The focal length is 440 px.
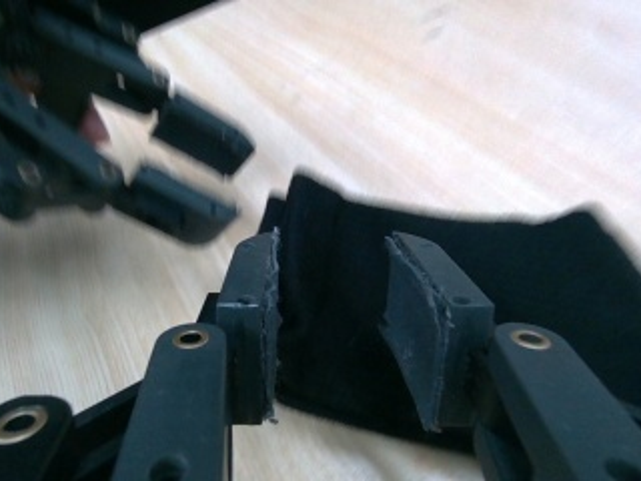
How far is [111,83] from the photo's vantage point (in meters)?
0.164

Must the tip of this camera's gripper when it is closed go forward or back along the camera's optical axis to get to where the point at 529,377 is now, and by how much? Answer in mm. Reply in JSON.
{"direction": "back", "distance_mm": 52}

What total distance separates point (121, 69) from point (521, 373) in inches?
6.52

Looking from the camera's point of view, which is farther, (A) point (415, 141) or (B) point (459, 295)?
(A) point (415, 141)

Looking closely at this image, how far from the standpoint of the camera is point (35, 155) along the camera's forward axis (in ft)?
0.411

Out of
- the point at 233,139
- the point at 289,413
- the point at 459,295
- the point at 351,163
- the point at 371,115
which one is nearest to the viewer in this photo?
the point at 459,295

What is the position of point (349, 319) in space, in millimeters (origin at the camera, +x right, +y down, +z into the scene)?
(10, 29, 158)

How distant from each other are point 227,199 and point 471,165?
116 millimetres

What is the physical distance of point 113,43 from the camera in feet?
0.553

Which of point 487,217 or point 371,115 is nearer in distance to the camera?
point 487,217

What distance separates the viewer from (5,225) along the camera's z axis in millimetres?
221

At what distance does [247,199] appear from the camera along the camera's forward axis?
0.209m

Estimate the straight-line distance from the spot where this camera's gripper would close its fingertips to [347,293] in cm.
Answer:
5.5

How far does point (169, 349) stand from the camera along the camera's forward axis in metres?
0.065

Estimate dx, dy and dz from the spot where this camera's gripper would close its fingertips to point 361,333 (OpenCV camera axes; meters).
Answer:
(0.012, 0.026, 0.038)

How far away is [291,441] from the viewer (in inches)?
5.42

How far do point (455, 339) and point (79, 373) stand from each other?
148 mm

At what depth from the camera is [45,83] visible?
0.159 meters

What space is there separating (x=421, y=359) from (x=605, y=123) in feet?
0.606

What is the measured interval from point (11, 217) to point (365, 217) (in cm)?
12.6

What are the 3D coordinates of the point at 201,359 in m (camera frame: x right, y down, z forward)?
(-0.018, 0.018, 0.063)

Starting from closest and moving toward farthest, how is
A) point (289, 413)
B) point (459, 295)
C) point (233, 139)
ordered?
point (459, 295), point (289, 413), point (233, 139)

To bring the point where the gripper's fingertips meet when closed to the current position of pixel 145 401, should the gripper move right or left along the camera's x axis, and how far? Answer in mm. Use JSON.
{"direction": "left", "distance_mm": 25}

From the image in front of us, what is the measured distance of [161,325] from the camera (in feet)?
0.558

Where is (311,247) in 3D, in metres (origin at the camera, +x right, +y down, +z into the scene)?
(-0.004, 0.003, 0.176)

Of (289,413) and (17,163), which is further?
(289,413)

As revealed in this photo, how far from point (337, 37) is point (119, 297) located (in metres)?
0.220
